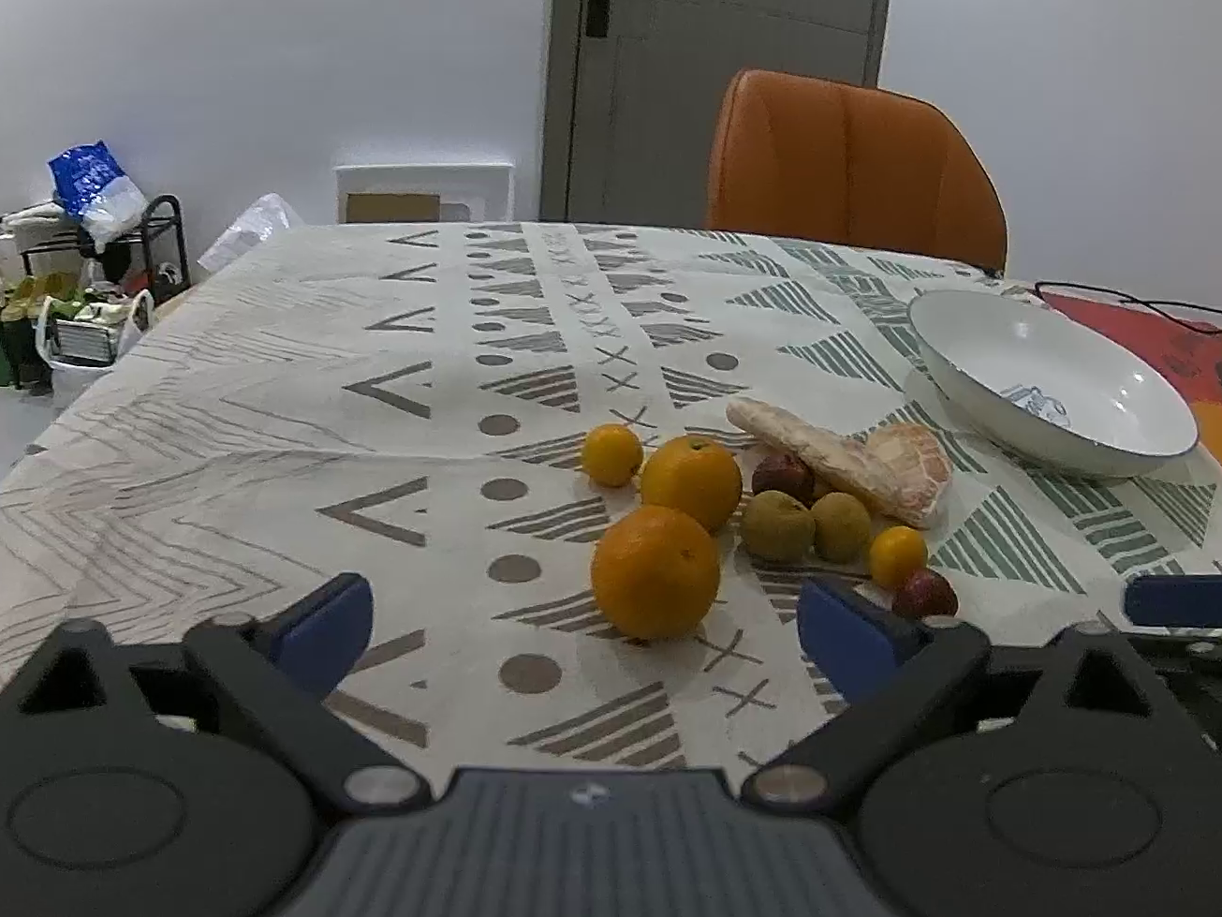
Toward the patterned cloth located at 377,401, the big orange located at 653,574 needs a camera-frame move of 5 inches left, 2 inches up and 5 inches forward.
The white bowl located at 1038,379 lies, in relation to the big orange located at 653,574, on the right side of it in the image.
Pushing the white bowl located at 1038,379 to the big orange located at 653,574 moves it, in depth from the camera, closer
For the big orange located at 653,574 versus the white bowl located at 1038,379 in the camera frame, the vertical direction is down.
